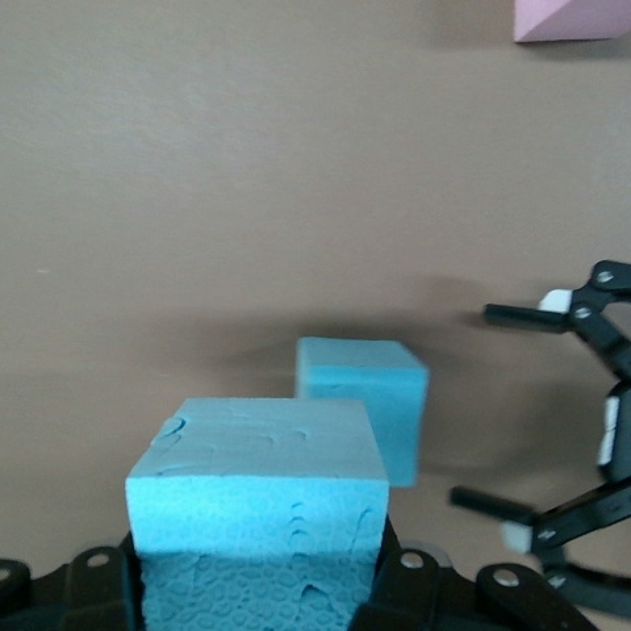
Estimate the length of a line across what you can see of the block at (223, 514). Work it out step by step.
Physical size ~ 5.7 cm
Edge pixels: (129, 514), (385, 514)
Size in the image = 385 - 129 = 256 px
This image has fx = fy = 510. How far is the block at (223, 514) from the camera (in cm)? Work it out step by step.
Depth = focal length * physical size / size in the image = 510 * 5.7 / 256 = 11.4 cm
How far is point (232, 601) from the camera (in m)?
0.114
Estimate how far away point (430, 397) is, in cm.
31.4
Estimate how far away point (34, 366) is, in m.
0.289
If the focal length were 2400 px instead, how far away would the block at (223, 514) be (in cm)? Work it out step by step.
Depth = focal length * physical size / size in the image = 2400 * 5.7 / 256 = 53.4 cm
